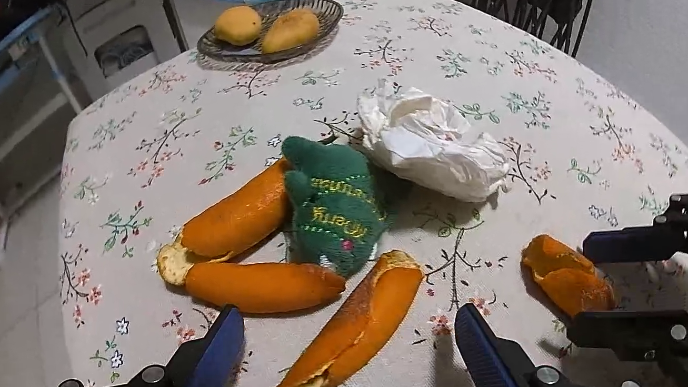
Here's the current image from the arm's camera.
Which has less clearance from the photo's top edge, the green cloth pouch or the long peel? the green cloth pouch
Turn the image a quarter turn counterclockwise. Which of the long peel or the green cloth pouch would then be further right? the long peel
